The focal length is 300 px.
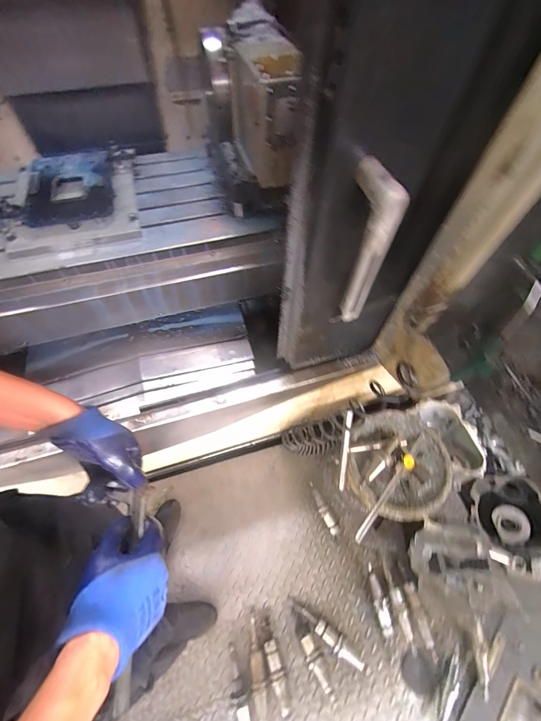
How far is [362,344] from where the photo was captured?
847 millimetres

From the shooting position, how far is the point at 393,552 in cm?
103.5

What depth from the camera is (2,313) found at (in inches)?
38.28

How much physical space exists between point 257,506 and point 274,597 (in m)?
0.279

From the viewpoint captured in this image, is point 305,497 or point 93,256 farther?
point 305,497

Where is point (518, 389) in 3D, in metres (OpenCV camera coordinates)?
(0.444, 0.051, 0.534)

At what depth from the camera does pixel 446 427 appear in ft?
3.487

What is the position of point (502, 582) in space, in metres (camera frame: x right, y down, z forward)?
(0.772, 0.740, 0.995)

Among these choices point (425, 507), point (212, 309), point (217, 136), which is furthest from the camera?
point (212, 309)

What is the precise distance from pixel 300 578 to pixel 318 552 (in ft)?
0.331

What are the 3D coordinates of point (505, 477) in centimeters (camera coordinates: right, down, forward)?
(90.0, 44.9, 114.4)

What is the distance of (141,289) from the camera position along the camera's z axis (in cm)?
102.1

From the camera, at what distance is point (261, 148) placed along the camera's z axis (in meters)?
0.755

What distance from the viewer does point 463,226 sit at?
1.642 ft

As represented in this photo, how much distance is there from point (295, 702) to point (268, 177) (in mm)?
1471

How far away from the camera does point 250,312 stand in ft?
5.465

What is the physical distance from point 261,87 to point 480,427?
4.448 feet

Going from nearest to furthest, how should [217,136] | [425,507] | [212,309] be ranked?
[425,507] → [217,136] → [212,309]

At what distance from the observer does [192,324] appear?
1222mm

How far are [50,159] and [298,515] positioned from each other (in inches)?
60.47

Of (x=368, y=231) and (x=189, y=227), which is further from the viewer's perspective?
(x=189, y=227)

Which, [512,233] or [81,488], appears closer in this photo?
[512,233]

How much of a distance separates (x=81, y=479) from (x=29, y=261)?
69.1cm
